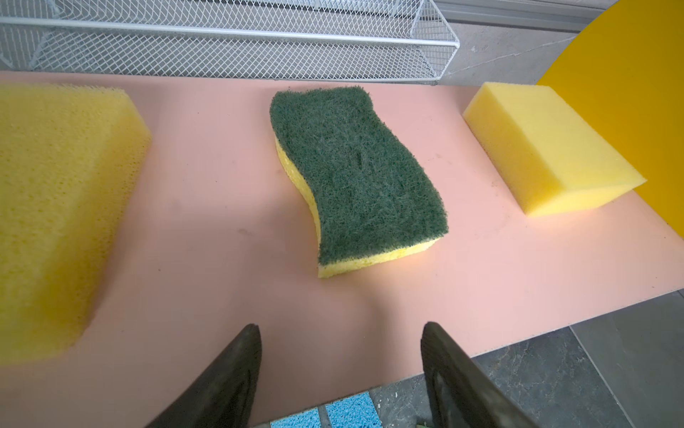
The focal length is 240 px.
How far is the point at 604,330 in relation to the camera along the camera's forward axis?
0.54 meters

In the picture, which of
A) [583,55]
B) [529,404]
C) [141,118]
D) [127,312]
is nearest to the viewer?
[127,312]

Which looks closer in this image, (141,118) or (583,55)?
(141,118)

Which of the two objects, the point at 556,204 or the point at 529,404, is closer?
the point at 556,204

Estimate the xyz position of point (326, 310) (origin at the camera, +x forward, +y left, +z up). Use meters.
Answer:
(0.111, 0.007, -0.046)

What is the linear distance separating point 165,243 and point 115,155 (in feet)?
0.15

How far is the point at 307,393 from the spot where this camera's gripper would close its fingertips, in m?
0.02

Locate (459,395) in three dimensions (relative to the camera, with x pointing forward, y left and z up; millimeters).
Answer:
(68, -33, -51)

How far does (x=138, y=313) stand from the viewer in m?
0.10

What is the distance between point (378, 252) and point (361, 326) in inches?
1.28

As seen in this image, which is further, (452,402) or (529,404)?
(529,404)

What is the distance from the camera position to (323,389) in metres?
0.10

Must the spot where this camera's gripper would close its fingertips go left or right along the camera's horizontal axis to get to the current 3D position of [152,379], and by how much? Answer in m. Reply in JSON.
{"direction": "left", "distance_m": 0.069}

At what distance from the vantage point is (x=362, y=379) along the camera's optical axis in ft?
0.32

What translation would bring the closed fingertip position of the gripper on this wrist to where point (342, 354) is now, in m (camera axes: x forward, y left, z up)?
(0.008, -0.001, -0.009)

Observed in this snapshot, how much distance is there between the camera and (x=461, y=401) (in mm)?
67

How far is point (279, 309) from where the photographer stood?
0.352 ft

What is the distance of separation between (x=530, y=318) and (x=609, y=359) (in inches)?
27.42

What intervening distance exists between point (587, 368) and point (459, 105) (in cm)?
66.4

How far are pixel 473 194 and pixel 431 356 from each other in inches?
4.41

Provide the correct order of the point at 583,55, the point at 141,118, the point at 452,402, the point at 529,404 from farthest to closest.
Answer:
the point at 529,404, the point at 583,55, the point at 141,118, the point at 452,402

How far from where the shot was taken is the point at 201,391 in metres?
0.06

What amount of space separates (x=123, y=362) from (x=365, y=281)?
100 mm

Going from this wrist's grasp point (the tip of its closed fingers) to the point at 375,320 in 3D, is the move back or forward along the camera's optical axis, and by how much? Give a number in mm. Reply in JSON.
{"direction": "forward", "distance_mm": 17}

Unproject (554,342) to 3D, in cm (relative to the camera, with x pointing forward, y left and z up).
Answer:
(53.4, -47.5, -29.2)

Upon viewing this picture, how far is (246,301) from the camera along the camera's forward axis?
10.7 cm

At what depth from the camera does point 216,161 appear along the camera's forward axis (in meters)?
0.14
